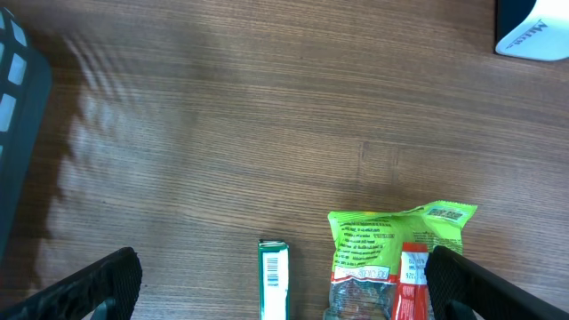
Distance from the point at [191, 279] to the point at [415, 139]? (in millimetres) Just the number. 254
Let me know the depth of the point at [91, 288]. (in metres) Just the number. 0.072
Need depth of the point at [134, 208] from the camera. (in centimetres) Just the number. 25.8
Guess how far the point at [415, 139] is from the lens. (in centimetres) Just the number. 29.3
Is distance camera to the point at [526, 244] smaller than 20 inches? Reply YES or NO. YES
